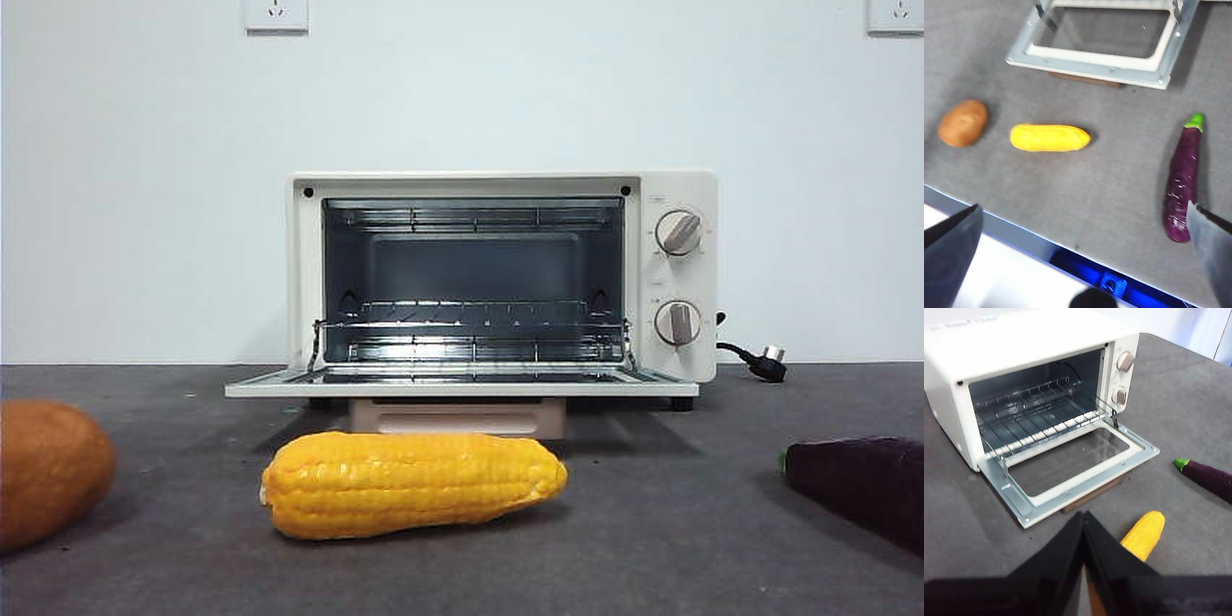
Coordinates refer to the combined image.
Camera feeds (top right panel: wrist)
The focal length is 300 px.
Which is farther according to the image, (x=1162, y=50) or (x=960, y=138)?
(x=960, y=138)

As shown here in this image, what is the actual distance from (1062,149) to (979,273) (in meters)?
0.23

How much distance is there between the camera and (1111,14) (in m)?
0.52

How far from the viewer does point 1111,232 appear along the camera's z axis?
1.325ft

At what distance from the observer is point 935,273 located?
0.312 feet

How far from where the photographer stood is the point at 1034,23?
52.6cm

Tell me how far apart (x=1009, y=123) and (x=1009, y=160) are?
0.07m

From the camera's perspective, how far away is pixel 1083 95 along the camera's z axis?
48.9cm

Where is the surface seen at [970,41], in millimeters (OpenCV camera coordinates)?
(-228, -240, 643)

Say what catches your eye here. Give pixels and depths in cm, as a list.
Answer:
- eggplant (1182, 178): 35.1 cm

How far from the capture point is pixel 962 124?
510 mm

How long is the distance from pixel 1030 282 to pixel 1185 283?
0.21 meters

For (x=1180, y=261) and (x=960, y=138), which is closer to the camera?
(x=1180, y=261)

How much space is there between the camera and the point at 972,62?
2.035ft

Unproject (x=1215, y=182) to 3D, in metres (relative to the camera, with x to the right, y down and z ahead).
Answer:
(0.174, 0.035, 0.370)

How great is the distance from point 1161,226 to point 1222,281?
0.29 metres

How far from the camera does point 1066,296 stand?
403mm
